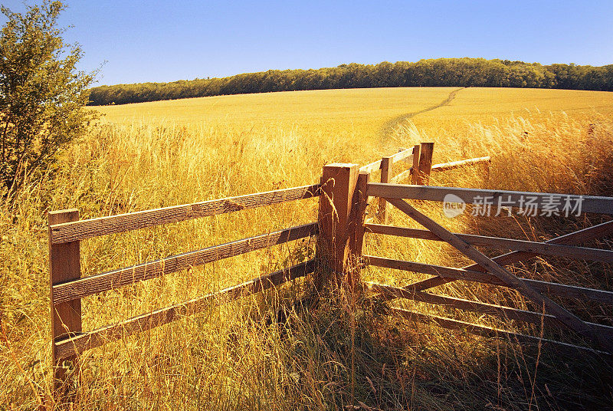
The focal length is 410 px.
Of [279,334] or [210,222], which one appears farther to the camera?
[210,222]

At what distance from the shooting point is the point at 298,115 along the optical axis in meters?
26.1

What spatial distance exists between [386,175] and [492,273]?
2.87 metres

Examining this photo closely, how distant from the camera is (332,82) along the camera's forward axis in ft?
220

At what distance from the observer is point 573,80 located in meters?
59.5

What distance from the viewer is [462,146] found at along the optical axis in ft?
31.7

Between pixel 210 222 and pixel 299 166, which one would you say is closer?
pixel 210 222

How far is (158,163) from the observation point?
618cm

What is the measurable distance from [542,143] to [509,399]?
4899 millimetres

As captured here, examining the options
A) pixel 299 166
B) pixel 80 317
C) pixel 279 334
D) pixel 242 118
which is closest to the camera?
pixel 80 317

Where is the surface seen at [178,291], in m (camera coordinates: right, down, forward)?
(-0.94, 0.63, 3.01)

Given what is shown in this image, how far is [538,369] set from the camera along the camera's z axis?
2.63 m

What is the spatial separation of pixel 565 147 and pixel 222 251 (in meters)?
5.26

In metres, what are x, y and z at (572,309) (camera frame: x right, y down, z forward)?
(2.28, 0.89, 3.53)

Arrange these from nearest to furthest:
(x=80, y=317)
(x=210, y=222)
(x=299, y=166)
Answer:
(x=80, y=317)
(x=210, y=222)
(x=299, y=166)

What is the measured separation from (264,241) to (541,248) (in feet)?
6.05

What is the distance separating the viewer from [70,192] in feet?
15.8

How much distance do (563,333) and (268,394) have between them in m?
2.17

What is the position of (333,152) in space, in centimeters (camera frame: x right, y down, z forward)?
(66, -128, 1000)

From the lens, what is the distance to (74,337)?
2.10 meters

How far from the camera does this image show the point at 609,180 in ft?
16.3

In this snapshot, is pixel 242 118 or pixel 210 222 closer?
pixel 210 222

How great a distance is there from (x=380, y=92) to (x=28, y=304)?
53.4 meters
